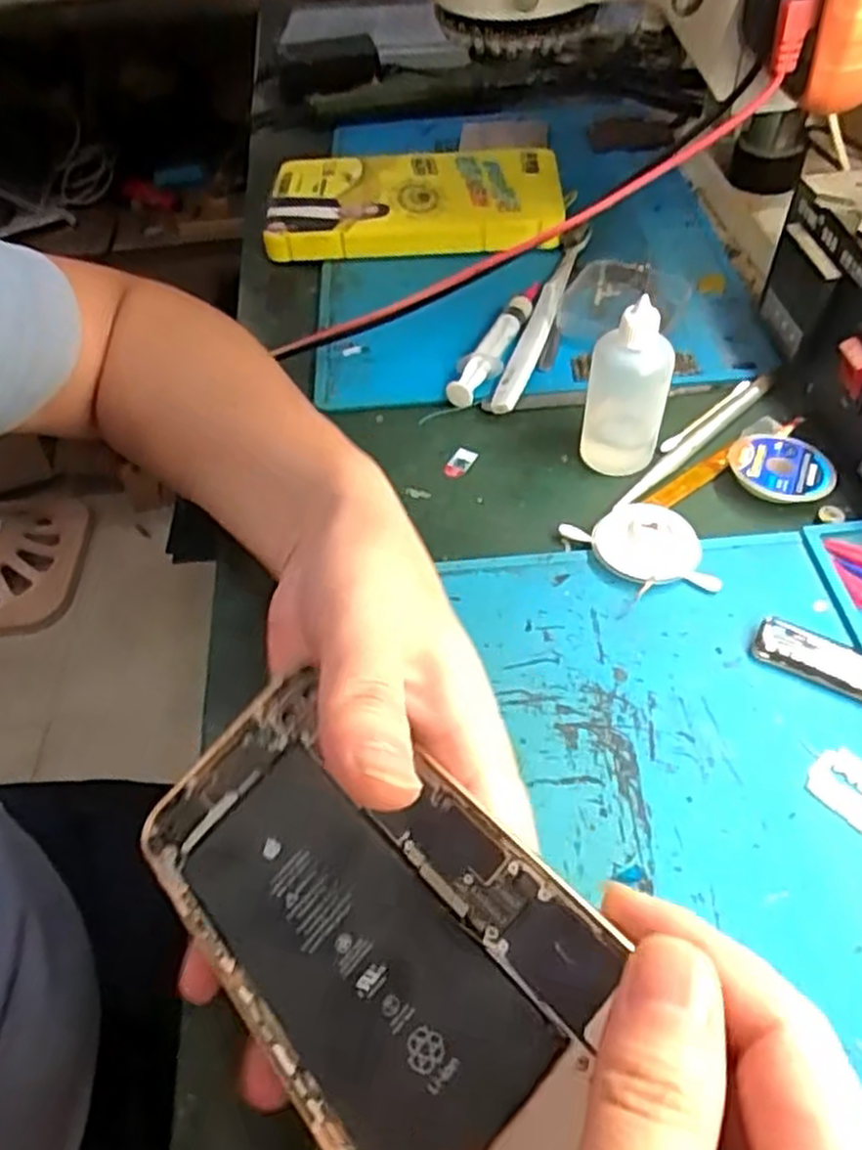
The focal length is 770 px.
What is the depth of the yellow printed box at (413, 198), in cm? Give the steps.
Opposite edges: (267, 213), (564, 198)
Physical size across the line of sight ≈ 19.5 cm
Apparent size = sqrt((564 - 267)^2 + (213 - 198)^2) = 297 px
Depth = focal length * physical size / apparent size = 770 * 19.5 / 297 = 50.6 cm
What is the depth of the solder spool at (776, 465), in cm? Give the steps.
Opposite edges: (729, 469), (835, 470)
Physical size across the line of sight ≈ 4.9 cm
Apparent size = sqrt((835 - 729)^2 + (470 - 469)^2) = 106 px
Depth = focal length * physical size / apparent size = 770 * 4.9 / 106 = 35.6 cm
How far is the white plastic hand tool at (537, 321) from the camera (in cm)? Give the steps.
Opposite edges: (589, 229), (495, 414)
Physical size across the line of sight ≈ 11.9 cm
Apparent size = sqrt((589 - 495)^2 + (414 - 229)^2) = 208 px
Depth = focal length * physical size / apparent size = 770 * 11.9 / 208 = 44.1 cm
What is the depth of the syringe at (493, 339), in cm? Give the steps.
Opposite edges: (540, 284), (448, 403)
Physical size across the line of sight ≈ 8.4 cm
Apparent size = sqrt((540 - 448)^2 + (403 - 284)^2) = 150 px
Depth = focal length * physical size / apparent size = 770 * 8.4 / 150 = 43.1 cm
